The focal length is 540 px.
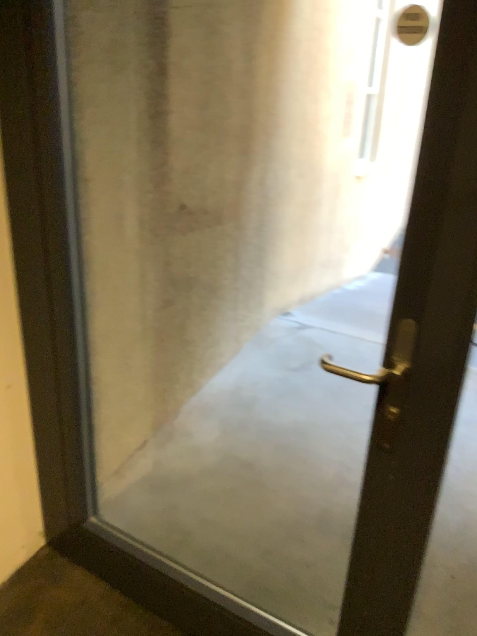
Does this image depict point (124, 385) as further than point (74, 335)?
Yes

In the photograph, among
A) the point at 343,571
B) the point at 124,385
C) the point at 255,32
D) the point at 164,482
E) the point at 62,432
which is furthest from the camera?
the point at 255,32

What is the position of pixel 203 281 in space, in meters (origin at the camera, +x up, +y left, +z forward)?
(0.16, 0.18, 2.85)

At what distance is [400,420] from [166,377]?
1.72 metres

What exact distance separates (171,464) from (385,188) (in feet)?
6.61

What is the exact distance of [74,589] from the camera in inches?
69.4

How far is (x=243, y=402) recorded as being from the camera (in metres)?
2.90

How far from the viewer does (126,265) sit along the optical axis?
6.59 ft

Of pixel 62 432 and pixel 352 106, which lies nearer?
pixel 62 432

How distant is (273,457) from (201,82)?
1.77m

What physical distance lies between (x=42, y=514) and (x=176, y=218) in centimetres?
127

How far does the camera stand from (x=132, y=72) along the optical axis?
1.79 meters

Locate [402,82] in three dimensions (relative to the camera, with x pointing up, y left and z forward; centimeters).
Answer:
(129, -93, 302)

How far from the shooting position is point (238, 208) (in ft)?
10.5

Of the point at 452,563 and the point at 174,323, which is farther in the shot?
the point at 174,323

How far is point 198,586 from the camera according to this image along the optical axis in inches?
61.5

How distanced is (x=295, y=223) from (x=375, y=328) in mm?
949

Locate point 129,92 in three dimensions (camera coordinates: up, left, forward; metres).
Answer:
(0.74, 0.37, 1.81)

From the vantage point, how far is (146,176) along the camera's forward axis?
6.84 ft

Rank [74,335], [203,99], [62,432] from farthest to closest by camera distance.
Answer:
[203,99], [62,432], [74,335]

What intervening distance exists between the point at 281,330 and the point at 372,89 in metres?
1.65

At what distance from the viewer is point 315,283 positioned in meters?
4.00

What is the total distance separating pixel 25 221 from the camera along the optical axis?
1445 mm
